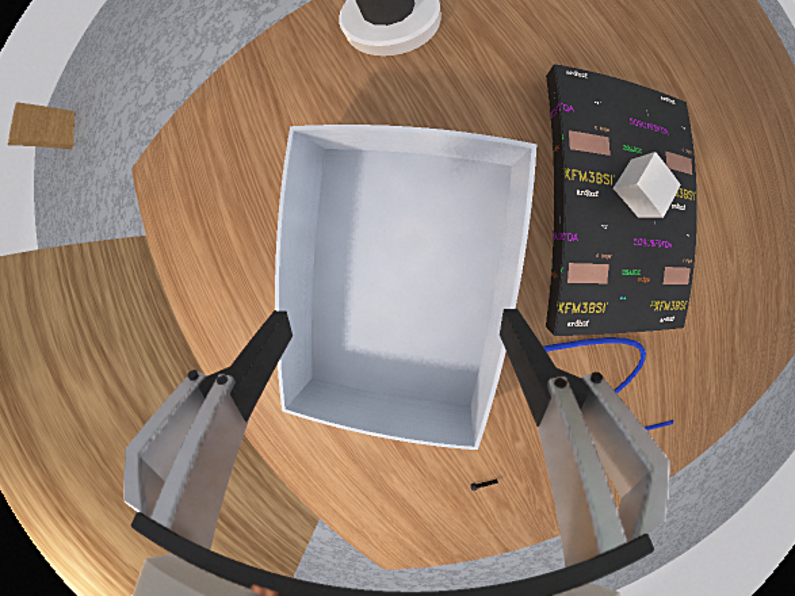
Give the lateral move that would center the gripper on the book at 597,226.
right 0.149 m
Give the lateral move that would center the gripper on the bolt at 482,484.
right 0.085 m
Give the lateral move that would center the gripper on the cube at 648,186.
right 0.170 m
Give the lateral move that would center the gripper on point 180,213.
left 0.252 m
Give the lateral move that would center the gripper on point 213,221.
left 0.194 m
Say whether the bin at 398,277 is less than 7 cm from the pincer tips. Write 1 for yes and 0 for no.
0
